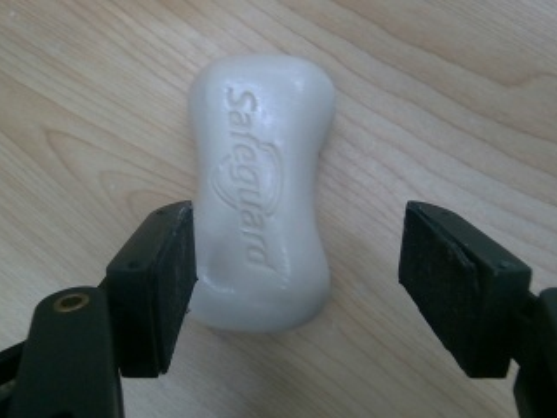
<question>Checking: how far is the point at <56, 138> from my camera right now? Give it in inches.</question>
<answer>6.1 inches.</answer>
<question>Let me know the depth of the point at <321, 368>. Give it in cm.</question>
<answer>About 13.7 centimeters.</answer>
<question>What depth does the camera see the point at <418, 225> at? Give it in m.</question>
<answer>Depth: 0.092 meters.</answer>
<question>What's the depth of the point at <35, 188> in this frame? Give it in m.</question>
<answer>Its depth is about 0.153 meters.</answer>
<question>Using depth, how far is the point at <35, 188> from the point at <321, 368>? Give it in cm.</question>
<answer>Around 13.4 centimeters, point to point.</answer>
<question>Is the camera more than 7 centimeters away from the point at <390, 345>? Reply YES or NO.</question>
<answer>YES</answer>
